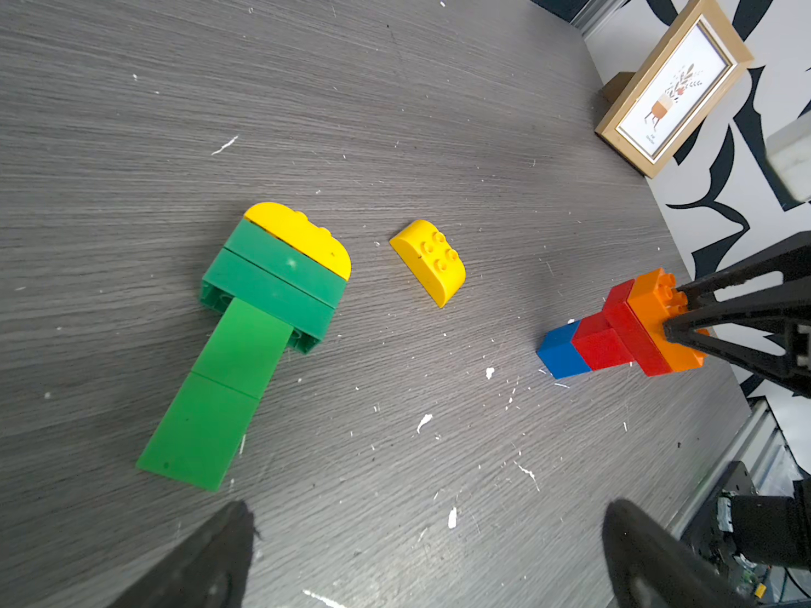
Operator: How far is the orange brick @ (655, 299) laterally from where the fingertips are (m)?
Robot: right: 0.158 metres
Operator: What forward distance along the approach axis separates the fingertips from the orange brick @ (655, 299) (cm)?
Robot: roughly 16.5 centimetres
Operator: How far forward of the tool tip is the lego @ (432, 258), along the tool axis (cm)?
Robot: roughly 20.1 centimetres
